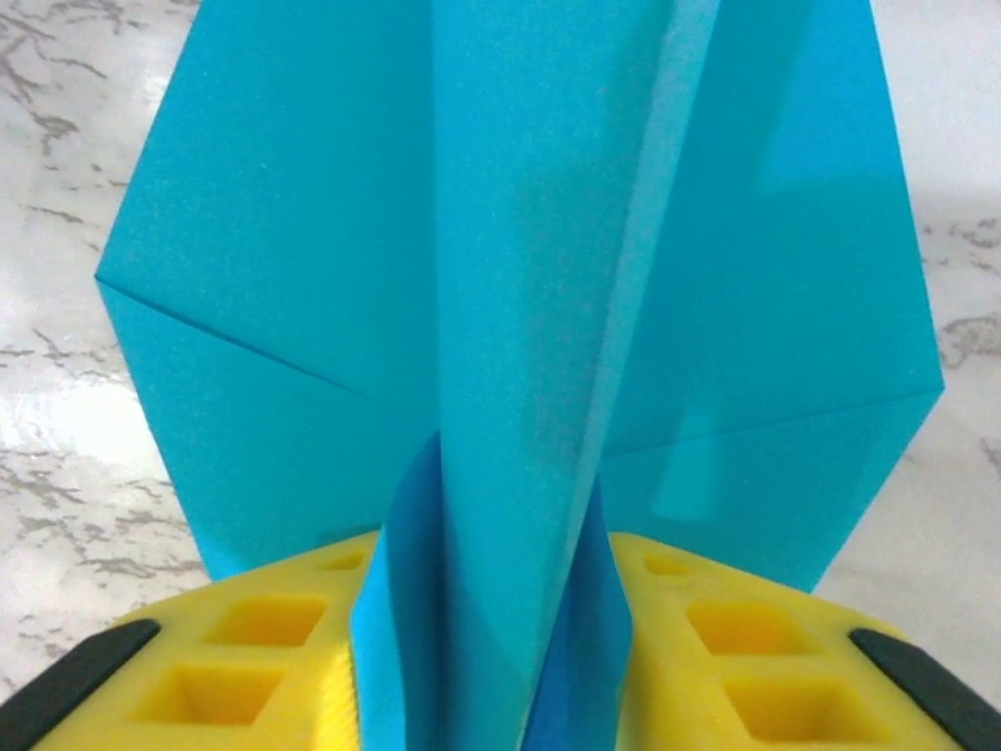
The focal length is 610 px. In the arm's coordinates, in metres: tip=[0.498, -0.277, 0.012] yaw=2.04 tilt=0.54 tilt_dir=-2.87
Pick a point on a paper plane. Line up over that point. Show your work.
Paper plane: at (516, 312)
Going straight down, the gripper lands at: (504, 563)
Gap right in the image: about -0.002 m
Gap up in the image: about 0.037 m
Image right, in the arm's axes = (cos(yaw), sin(yaw)) = (cos(2.04), sin(2.04)) = (-0.452, 0.892)
Image up, in the arm's axes = (-sin(yaw), cos(yaw)) = (-0.892, -0.452)
Move = gap right * image right + gap up * image up = -0.002 * (-0.452, 0.892) + 0.037 * (-0.892, -0.452) = (-0.032, -0.019) m
New position = tip + move = (0.498, -0.277) + (-0.032, -0.019) = (0.466, -0.296) m
Distance to move = sqrt((-0.032)^2 + (-0.019)^2) = 0.037 m
Lined up before moving (within 0.02 m)? 0.037 >= 0.02, so no
